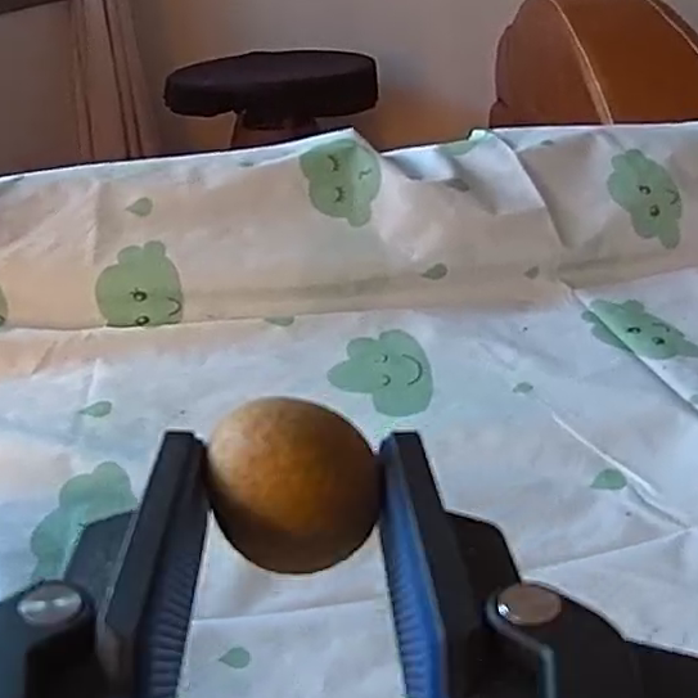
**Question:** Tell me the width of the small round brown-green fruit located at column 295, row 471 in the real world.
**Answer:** ~0.024 m

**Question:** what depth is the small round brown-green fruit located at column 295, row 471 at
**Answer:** ~0.104 m

